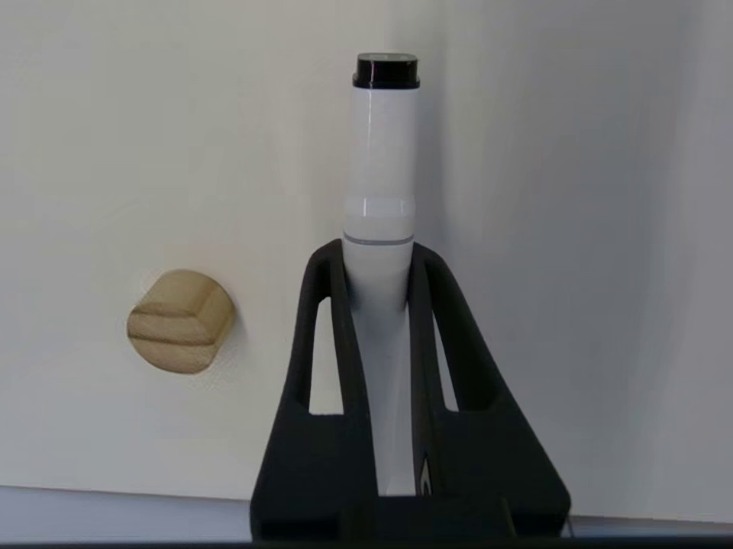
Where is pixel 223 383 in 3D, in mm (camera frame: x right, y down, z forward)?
(-65, 49, 218)

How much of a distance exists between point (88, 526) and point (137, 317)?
162mm

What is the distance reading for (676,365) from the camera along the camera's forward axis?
173mm

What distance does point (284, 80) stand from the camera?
0.14 m

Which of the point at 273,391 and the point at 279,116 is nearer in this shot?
the point at 279,116

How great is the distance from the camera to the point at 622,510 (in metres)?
0.22

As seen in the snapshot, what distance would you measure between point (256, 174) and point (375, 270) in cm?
6.8

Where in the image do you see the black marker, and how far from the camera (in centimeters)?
(380, 177), 10.5 centimeters

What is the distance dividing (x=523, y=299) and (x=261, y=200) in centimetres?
9.4

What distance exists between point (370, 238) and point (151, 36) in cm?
9.4

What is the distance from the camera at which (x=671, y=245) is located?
150 millimetres

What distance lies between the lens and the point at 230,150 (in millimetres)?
157

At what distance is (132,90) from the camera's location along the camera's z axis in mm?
151

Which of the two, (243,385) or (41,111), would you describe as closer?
(41,111)

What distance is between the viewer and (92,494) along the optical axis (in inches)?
10.79

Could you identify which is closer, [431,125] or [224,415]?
[431,125]

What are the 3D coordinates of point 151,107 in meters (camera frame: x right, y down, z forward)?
(-0.068, -0.053, 0.153)

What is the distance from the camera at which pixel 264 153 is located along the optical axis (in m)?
0.15
